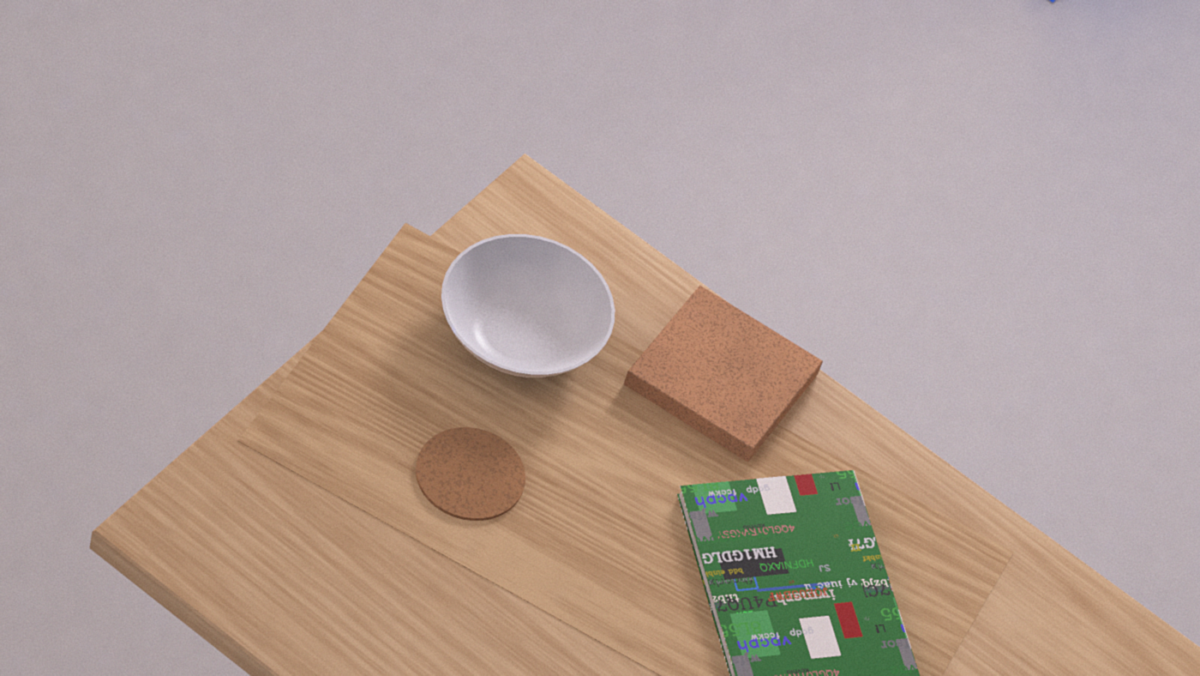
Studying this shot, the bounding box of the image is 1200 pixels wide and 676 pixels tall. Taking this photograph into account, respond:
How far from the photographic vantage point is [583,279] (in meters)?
3.623

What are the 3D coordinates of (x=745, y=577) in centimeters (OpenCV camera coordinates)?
(12.4, 20.5, 348.2)

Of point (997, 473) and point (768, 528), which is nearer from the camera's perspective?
point (768, 528)

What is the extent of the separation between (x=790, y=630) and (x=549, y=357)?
33.9 cm

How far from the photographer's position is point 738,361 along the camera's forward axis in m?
3.612

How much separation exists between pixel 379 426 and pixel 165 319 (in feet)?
3.905

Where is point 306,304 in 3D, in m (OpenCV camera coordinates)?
(-0.340, -0.039, 4.720)

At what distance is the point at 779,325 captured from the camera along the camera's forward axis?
4.833m

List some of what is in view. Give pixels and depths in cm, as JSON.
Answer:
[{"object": "box", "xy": [723, 373], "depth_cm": 360.1}]

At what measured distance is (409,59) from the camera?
195.83 inches

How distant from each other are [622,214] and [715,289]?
14.8 cm

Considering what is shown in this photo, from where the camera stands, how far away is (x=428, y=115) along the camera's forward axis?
4.926 metres

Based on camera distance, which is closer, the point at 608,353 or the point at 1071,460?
the point at 608,353

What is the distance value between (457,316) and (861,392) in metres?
1.288

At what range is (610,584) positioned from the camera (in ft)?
11.380

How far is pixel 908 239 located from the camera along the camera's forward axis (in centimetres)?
495.1

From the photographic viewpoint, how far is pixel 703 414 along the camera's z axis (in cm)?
356.9
